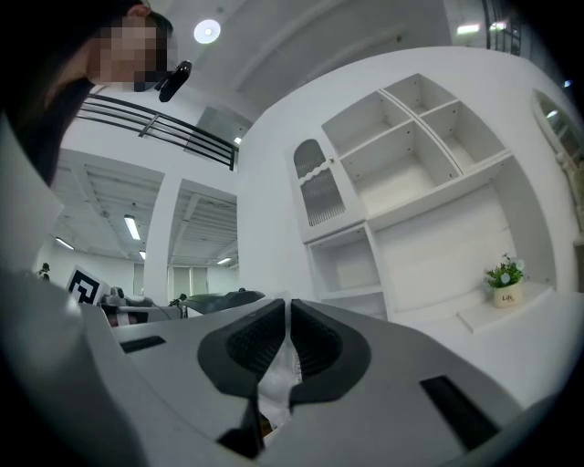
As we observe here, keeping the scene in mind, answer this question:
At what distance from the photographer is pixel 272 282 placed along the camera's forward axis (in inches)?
44.41

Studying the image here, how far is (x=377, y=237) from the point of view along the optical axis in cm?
64.9

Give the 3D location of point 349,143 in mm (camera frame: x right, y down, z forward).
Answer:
(390, -600, 802)

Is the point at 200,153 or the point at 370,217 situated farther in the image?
the point at 200,153

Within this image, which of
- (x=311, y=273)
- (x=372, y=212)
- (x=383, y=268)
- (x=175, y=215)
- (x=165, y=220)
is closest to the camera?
(x=383, y=268)

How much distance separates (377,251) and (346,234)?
0.147m

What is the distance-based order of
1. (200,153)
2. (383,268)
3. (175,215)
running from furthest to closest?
(175,215) > (200,153) > (383,268)

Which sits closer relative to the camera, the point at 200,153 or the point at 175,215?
the point at 200,153

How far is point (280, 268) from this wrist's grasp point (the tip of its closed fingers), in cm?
101.8

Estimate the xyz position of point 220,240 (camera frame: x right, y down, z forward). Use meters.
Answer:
(-2.156, 0.257, 3.900)

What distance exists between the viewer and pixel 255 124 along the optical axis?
7.014ft

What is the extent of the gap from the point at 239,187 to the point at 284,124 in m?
1.065

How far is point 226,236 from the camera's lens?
3740mm

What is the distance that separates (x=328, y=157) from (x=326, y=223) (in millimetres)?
333

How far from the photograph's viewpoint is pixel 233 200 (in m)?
2.005

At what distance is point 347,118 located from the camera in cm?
65.0

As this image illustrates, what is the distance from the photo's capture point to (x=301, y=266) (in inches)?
37.56

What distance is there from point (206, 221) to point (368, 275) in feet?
10.460

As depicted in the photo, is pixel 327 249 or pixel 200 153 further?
pixel 200 153

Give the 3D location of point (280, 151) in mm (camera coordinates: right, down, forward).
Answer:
(-118, -868, 1367)

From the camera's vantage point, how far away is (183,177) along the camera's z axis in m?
1.393

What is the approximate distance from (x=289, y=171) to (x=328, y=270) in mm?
611

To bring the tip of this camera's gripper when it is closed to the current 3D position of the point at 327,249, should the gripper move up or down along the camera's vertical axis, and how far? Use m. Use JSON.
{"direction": "down", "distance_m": 0.047}

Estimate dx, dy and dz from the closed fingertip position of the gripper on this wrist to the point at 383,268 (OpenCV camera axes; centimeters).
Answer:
(33.9, 7.9, 32.7)

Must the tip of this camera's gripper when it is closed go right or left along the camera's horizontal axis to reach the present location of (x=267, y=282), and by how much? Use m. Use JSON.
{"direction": "left", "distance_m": 0.203}

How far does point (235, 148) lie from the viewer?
8.073 ft

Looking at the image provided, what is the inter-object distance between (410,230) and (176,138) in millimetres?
3317
